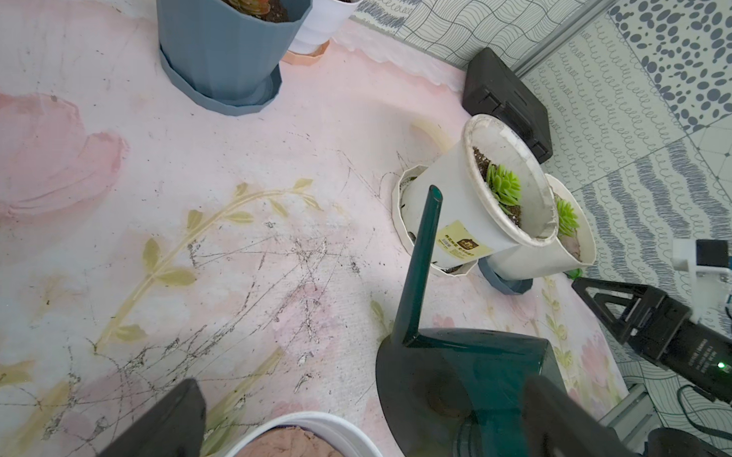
The point at 471,437 nearer to the lens than the point at 281,194? Return a boolean. True
The point at 528,192 nearer to the lens than the point at 557,139? Return a boolean. True
The point at 196,267 nearer to the lens than the point at 583,143? Return a boolean. True
how far away is the point at 474,172 from the camera in this shot
In centimetres, please. Leave out the unit. 35.4
Let me check the distance from the point at 557,139 to the point at 583,143. In centimetres, please. Leave out the unit. 6.3
